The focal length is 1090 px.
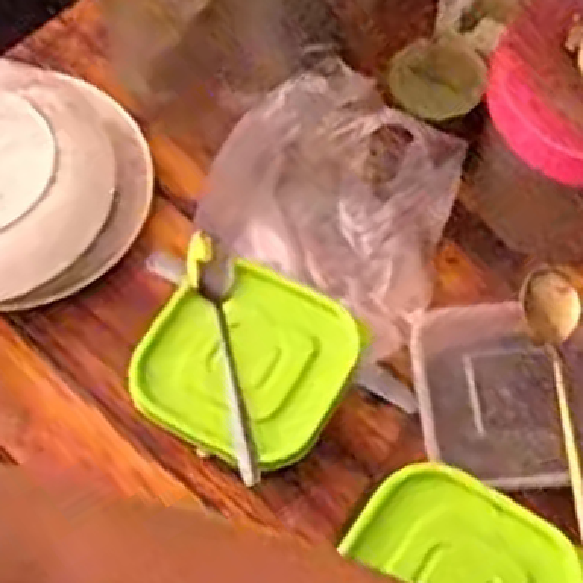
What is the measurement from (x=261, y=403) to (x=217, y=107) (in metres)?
0.284

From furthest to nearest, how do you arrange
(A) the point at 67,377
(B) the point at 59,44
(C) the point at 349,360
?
(B) the point at 59,44
(A) the point at 67,377
(C) the point at 349,360

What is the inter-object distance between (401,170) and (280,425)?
0.702ft

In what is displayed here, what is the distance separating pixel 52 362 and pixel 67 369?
0.011 meters

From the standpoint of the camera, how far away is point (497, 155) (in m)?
0.764

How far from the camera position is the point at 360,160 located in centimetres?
75.9

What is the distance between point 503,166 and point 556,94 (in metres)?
0.099

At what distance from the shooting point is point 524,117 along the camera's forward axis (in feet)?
2.240

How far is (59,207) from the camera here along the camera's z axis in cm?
73.6

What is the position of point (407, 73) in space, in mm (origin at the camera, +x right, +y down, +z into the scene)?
(80, -148, 769)

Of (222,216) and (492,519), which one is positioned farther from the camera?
(222,216)

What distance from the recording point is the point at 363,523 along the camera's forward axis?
0.590m

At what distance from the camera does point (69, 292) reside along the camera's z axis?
0.741 meters

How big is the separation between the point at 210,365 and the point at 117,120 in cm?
23.9

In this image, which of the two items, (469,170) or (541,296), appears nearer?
(541,296)

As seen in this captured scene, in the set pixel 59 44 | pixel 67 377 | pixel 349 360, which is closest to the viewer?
pixel 349 360

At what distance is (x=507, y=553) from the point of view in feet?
1.907

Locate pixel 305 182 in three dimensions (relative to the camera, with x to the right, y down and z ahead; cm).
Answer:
(1.0, -7.5, 77.7)

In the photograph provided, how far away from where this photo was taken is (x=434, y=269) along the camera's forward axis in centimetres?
78.5

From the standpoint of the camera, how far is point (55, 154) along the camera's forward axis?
2.431 feet

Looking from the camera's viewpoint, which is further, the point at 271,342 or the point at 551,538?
the point at 271,342

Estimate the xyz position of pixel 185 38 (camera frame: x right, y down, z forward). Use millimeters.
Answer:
(-75, -179, 799)

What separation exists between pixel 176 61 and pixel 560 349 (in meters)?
0.356
